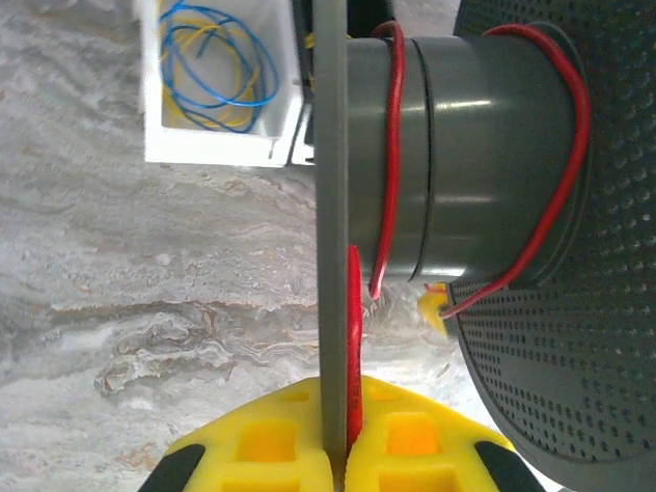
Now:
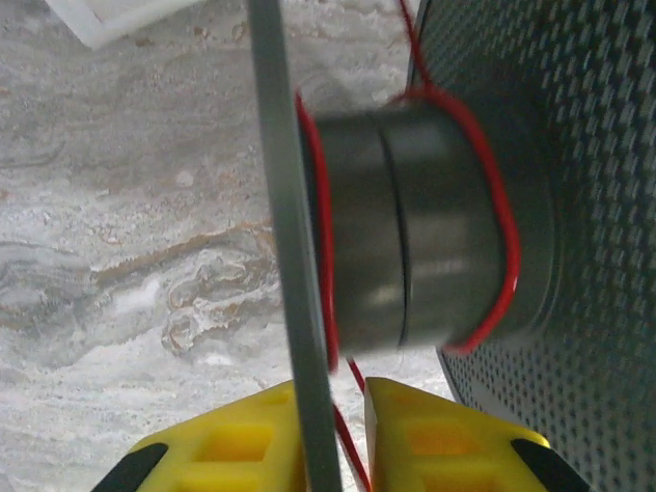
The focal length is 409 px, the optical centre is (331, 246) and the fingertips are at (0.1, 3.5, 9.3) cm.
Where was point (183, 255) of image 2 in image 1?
[141, 313]
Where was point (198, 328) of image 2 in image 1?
[133, 374]
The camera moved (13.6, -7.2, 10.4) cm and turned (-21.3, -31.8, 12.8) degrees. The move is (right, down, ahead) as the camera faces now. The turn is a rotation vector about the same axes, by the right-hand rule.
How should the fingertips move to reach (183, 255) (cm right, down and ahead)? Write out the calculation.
In image 1: (141, 313)
Lens distortion: small
Corrected for the turn = (141, 313) rotated by (21.3, 31.8, -12.8) degrees = (382, 170)
Disparity in x = 382 - 183 = 199 px
Pixels from centre = 382 - 331 = 51 px
Depth = (focal length · move right - pixels from centre · move ahead) / disparity = (409 · 13.6 - 51 · 10.4) / 199 = (5562.4 - 530.4) / 199 = 5032 / 199 = 25.3 cm
Right of the camera = (x - centre x) · depth / focal length = (183 - 331) · 25.3 / 409 = -9.2 cm
Down from the camera = (y - centre y) · depth / focal length = (255 - 246) · 25.3 / 409 = 0.6 cm
Offset = (right, down, depth) - fingertips = (-9.2, 0.6, 25.3) - (0.1, 3.5, 9.3) = (-9.3, -2.9, 16.0) cm
Between the fingers? no
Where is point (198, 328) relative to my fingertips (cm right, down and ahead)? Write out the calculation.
In image 1: (133, 374)
Lens distortion: small
Corrected for the turn = (133, 374) rotated by (21.3, 31.8, -12.8) degrees = (390, 223)
Disparity in x = 390 - 198 = 192 px
Pixels from centre = 390 - 331 = 59 px
Depth = (focal length · move right - pixels from centre · move ahead) / disparity = (409 · 13.6 - 59 · 10.4) / 192 = (5562.4 - 613.6) / 192 = 4948.8 / 192 = 25.8 cm
Right of the camera = (x - centre x) · depth / focal length = (198 - 331) · 25.8 / 409 = -8.4 cm
Down from the camera = (y - centre y) · depth / focal length = (328 - 246) · 25.8 / 409 = 5.2 cm
Offset = (right, down, depth) - fingertips = (-8.4, 5.2, 25.8) - (0.1, 3.5, 9.3) = (-8.5, 1.7, 16.5) cm
Between the fingers? no
